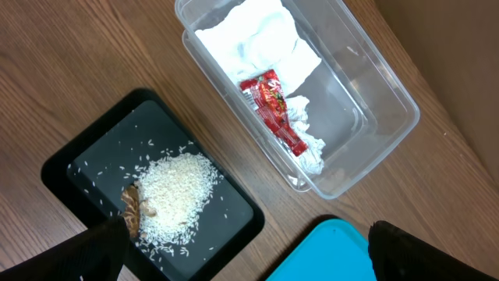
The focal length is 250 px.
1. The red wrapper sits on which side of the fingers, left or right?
Right
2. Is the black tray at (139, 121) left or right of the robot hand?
Left
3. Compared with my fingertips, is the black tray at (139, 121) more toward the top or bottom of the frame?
Top
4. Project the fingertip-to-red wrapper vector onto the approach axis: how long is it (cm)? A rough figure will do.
30 cm
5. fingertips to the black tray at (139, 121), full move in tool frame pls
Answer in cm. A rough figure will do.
17 cm left, 7 cm down and 29 cm forward
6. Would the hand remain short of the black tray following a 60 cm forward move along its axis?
No
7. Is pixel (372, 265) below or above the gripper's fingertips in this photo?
Below
